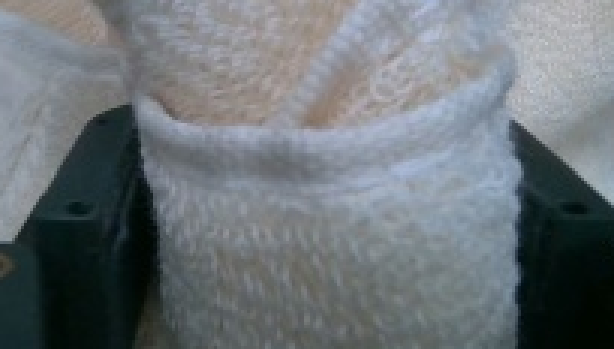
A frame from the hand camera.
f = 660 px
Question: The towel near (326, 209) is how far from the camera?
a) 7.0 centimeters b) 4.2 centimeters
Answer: a)

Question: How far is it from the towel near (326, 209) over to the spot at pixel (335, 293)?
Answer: 0.9 centimeters

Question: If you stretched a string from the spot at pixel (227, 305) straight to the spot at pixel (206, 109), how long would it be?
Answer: 2.3 centimeters

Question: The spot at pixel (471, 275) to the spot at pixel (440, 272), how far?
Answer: 0.4 centimeters

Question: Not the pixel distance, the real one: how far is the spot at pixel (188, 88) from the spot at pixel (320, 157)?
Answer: 2.0 centimeters

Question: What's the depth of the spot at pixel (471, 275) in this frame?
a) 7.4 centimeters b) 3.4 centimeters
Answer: a)

